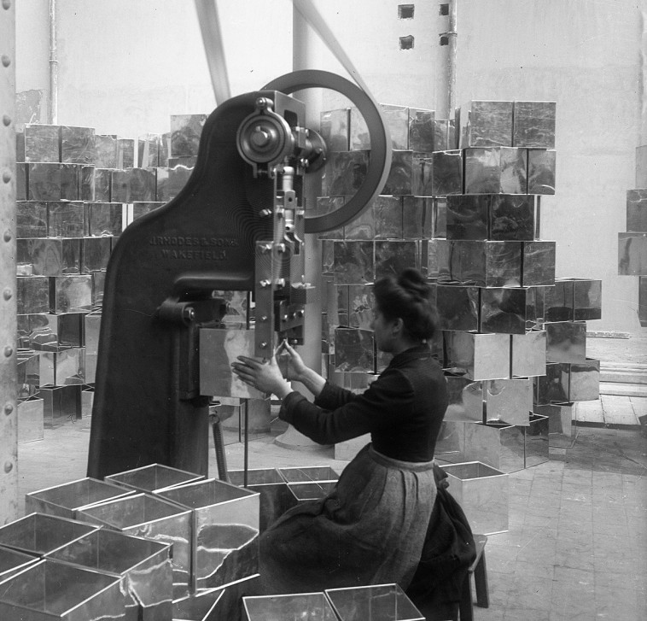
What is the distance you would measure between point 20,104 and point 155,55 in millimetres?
1184

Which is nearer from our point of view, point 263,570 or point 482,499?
point 263,570

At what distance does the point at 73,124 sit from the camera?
7406 millimetres

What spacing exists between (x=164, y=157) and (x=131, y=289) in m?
3.41

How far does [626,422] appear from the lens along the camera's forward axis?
5781mm

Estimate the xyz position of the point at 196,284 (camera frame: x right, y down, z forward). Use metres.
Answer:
(-0.35, -0.07, 2.39)

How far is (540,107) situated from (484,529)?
7.57ft

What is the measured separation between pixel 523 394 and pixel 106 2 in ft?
15.9

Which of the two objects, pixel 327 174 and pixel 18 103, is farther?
pixel 18 103

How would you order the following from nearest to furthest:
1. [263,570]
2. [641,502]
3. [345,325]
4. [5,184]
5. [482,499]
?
[5,184] < [263,570] < [482,499] < [641,502] < [345,325]

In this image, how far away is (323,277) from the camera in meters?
5.34

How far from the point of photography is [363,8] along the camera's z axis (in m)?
7.00

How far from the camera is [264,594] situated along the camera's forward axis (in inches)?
93.7

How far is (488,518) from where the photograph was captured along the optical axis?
3459mm

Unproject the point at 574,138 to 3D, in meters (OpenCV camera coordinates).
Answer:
(1.96, -1.34, 6.70)

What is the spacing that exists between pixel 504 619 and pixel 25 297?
11.7 ft

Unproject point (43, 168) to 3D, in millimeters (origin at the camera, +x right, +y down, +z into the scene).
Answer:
(-1705, -864, 5219)

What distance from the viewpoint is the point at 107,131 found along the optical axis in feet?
24.2

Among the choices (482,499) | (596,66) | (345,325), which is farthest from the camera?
(596,66)

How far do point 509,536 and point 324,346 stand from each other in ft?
7.03

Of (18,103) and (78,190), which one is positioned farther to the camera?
(18,103)

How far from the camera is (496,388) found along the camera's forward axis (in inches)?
184

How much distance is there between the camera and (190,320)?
2402 millimetres
